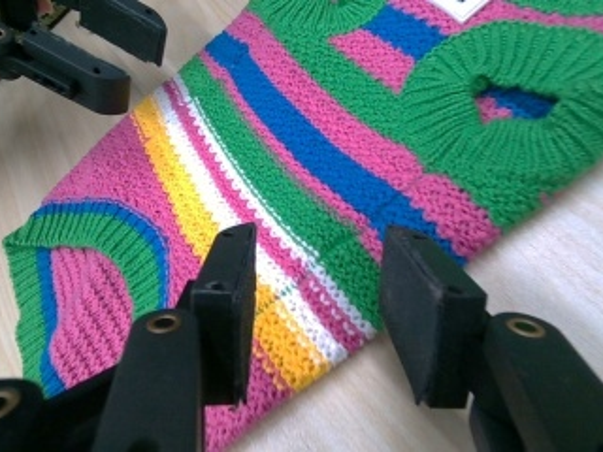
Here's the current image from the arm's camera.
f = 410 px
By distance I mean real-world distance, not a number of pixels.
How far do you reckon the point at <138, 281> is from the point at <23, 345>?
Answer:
approximately 7.1cm
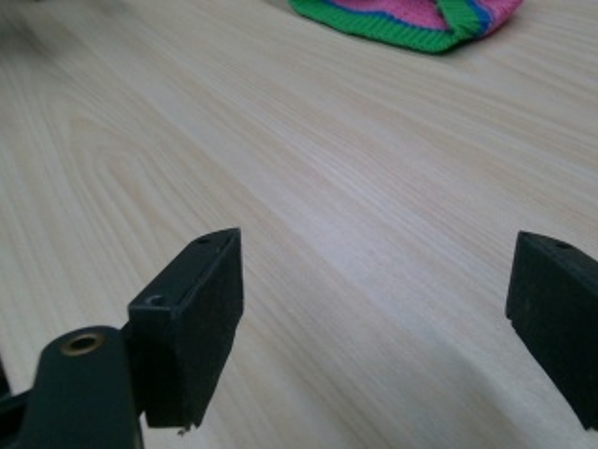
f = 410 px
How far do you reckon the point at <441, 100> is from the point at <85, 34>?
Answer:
approximately 26.6cm
